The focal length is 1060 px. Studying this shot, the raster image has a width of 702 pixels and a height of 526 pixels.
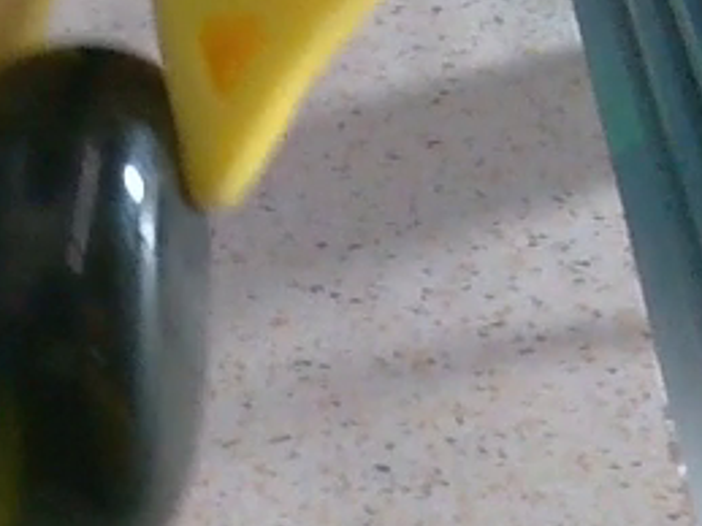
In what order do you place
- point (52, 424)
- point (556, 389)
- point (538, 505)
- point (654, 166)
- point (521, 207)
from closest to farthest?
1. point (52, 424)
2. point (538, 505)
3. point (556, 389)
4. point (521, 207)
5. point (654, 166)

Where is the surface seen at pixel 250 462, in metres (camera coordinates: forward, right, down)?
(0.294, -0.028, 0.056)

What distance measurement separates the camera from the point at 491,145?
0.377 metres

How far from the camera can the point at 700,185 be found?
0.379 metres

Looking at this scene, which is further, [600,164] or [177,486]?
[600,164]

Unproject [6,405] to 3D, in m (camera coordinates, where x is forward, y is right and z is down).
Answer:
(0.075, -0.025, 0.010)

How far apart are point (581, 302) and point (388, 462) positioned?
0.082m

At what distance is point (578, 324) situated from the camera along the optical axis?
1.077 feet

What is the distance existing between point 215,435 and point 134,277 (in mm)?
226

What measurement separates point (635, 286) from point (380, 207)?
8.2 centimetres

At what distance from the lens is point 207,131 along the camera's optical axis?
0.291ft

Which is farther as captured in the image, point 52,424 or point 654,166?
point 654,166

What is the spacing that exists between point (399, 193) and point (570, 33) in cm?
10.5

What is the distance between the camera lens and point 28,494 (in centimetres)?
7.7

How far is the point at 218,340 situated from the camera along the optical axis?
321mm

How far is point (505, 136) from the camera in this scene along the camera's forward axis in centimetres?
38.0

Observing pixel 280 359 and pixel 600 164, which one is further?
pixel 600 164

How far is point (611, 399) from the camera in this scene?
12.28 inches

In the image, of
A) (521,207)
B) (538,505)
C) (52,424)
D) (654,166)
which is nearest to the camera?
(52,424)

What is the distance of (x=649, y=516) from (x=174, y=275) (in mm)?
232

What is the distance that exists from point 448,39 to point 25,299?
35.6cm

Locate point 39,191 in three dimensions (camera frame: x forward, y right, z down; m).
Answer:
(0.078, -0.024, -0.005)

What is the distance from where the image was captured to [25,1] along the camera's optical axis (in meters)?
0.097
